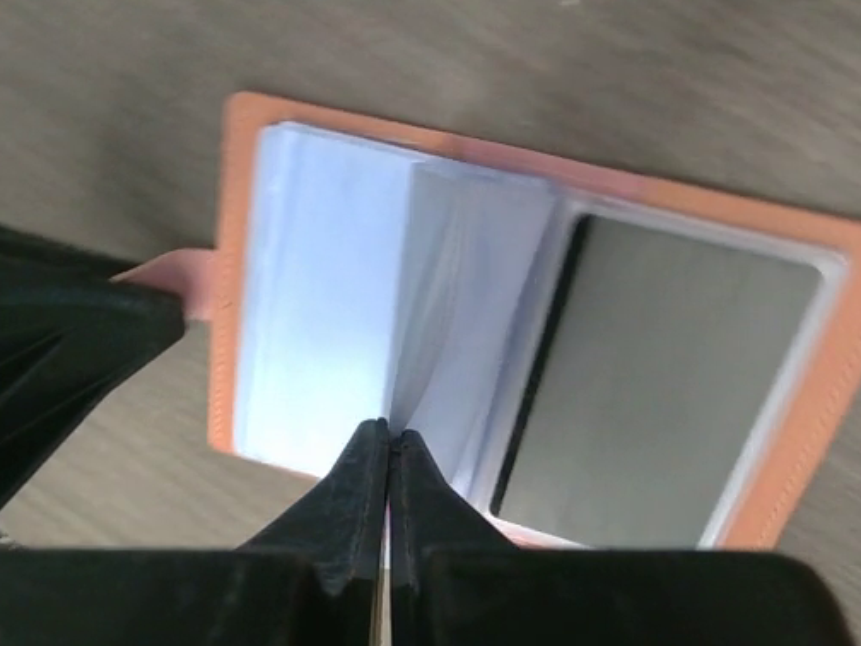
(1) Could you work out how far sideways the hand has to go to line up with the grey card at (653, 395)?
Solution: Right 6.6 cm.
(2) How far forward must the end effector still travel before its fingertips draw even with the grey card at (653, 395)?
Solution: 1.9 cm.
